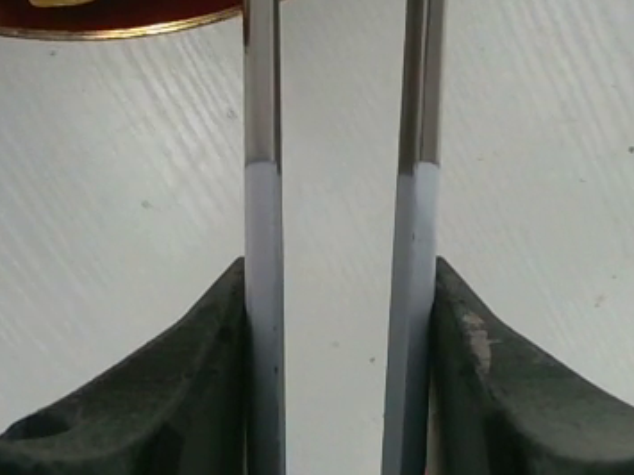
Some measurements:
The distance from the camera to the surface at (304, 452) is 12.4 inches.
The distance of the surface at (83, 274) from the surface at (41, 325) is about 1.0 inches.
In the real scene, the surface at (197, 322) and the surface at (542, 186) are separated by 7.4 inches, point to point.
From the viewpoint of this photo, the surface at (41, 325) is 11.2 inches away.
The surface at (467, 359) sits 3.7 inches from the camera.
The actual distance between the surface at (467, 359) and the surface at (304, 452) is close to 9.2 inches.
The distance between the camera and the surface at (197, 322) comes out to 4.3 inches.
